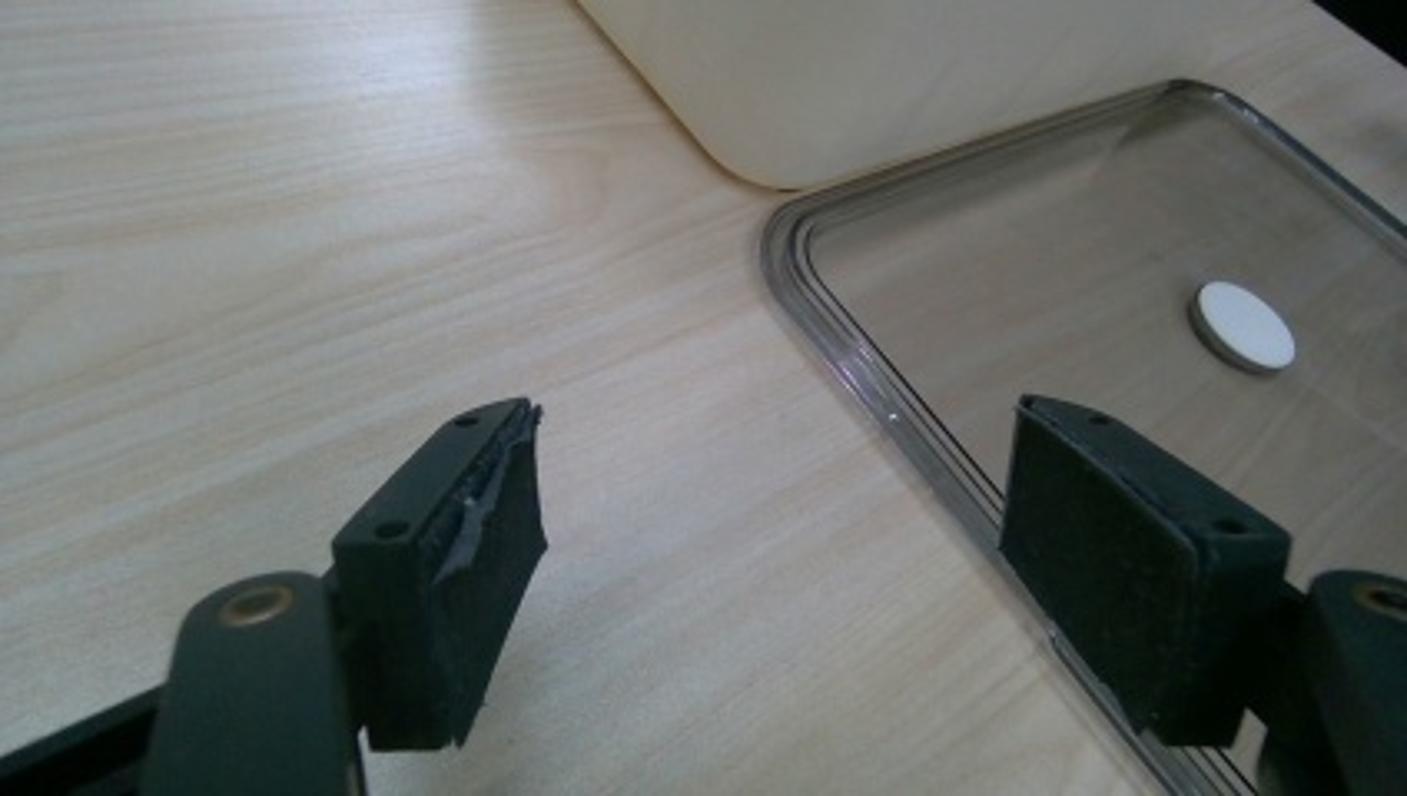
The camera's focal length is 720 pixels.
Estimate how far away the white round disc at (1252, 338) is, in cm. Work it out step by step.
True span ≈ 3.5 cm
Edges: (1202, 287), (1281, 367)
Span in pixels = sqrt((1281 - 1202)^2 + (367 - 287)^2) = 112 px
Distance from the camera = focal length * true span / span in pixels = 720 * 3.5 / 112 = 22.5 cm
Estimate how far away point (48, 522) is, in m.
0.12
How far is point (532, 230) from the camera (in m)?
0.18
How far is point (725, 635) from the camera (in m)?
0.14
